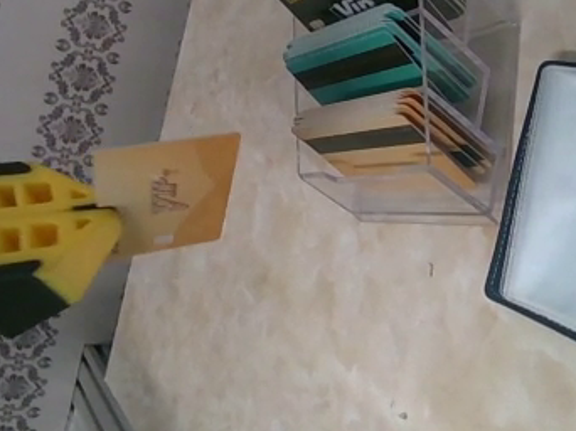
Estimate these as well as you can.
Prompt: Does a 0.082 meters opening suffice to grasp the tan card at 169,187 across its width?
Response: Yes

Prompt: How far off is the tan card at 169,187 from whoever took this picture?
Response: 0.269 meters

